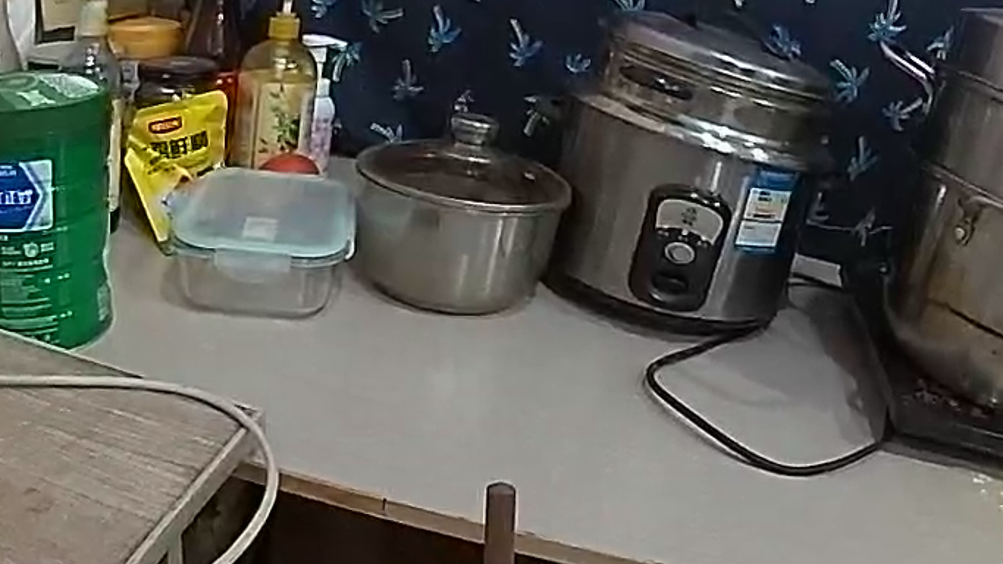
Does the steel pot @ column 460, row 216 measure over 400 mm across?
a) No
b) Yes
a
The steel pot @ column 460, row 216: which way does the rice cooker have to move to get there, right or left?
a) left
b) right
a
